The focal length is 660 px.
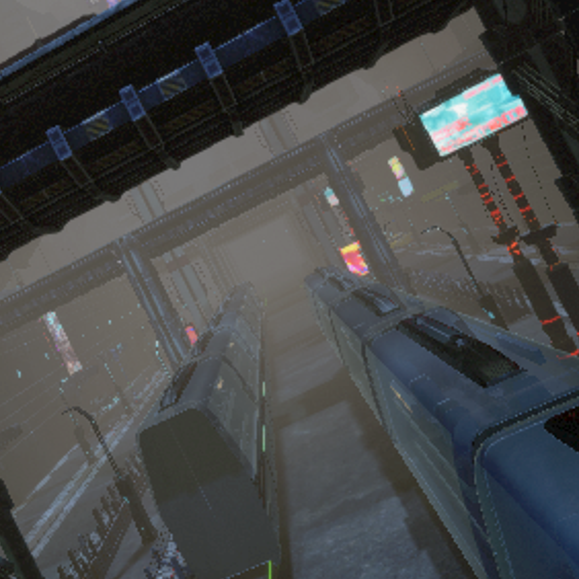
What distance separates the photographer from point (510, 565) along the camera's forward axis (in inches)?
343

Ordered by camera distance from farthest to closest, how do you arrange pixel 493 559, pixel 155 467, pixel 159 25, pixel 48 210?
pixel 155 467 → pixel 493 559 → pixel 48 210 → pixel 159 25

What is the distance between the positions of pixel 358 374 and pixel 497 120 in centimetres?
1053

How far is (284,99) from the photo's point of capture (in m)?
11.6

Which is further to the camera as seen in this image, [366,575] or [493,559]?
[366,575]

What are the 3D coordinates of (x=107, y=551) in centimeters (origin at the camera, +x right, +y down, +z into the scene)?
(-678, 961, 2367)

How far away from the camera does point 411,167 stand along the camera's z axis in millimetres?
79129

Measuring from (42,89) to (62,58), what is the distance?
3.28 ft

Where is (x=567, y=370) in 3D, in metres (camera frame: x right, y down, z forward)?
(8.16, 2.41, 22.22)

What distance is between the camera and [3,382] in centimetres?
4396

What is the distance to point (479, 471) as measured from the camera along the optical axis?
9.08 m

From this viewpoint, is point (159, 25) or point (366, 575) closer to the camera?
point (159, 25)

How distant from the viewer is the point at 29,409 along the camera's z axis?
4577 cm

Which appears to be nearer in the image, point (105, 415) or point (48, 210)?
point (48, 210)

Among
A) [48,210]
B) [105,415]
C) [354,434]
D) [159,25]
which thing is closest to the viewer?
[159,25]

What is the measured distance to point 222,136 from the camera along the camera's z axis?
1201 cm

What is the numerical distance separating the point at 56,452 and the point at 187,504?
3334cm

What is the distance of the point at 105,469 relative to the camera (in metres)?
38.2

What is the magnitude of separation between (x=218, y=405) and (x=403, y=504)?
650 centimetres

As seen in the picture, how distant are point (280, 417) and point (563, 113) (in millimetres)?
27437

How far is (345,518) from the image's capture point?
22.1 metres

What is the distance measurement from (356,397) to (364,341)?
47.7 feet

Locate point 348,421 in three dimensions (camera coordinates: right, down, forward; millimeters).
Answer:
(2355, 5989, 31337)
